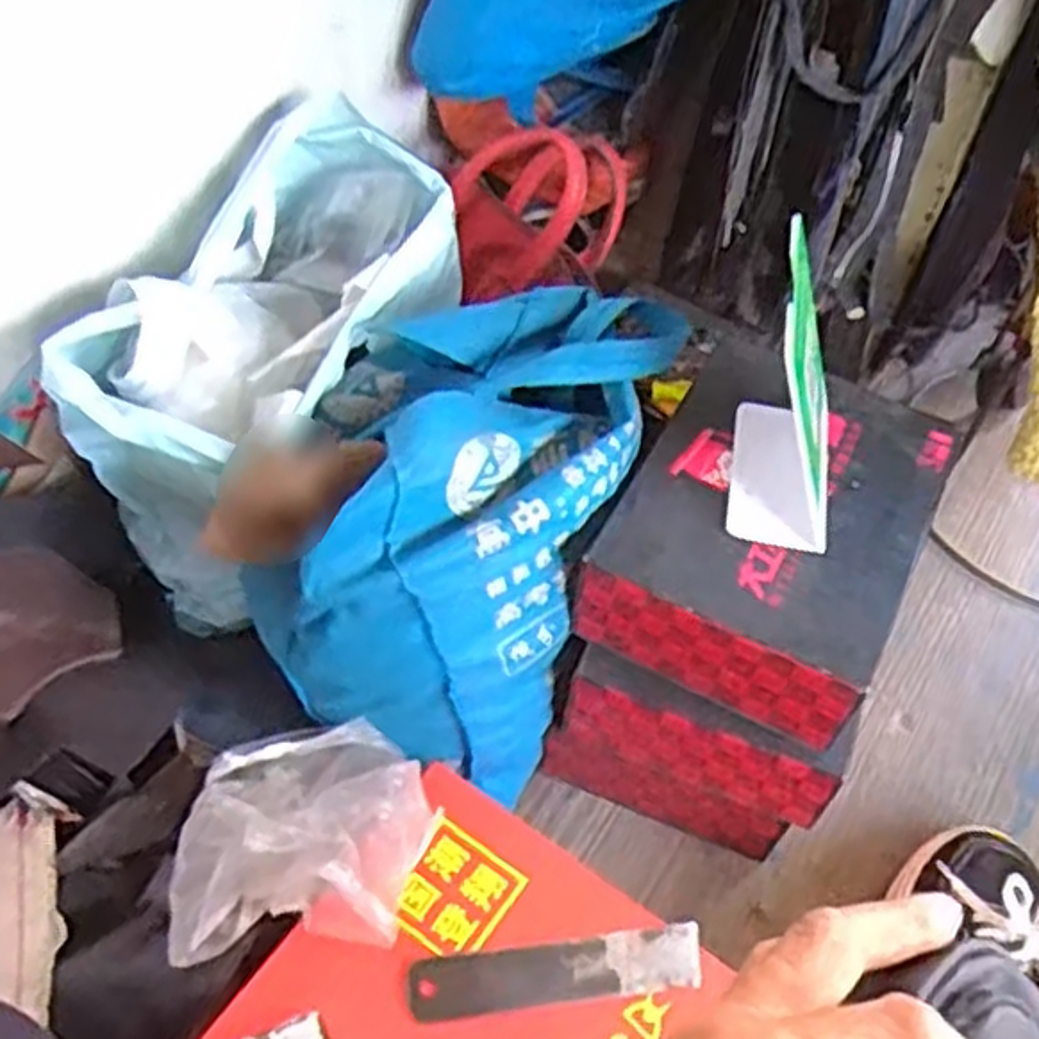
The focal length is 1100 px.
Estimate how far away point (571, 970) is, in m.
0.568
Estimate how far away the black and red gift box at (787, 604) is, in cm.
65.5
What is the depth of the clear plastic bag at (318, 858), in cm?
57.8
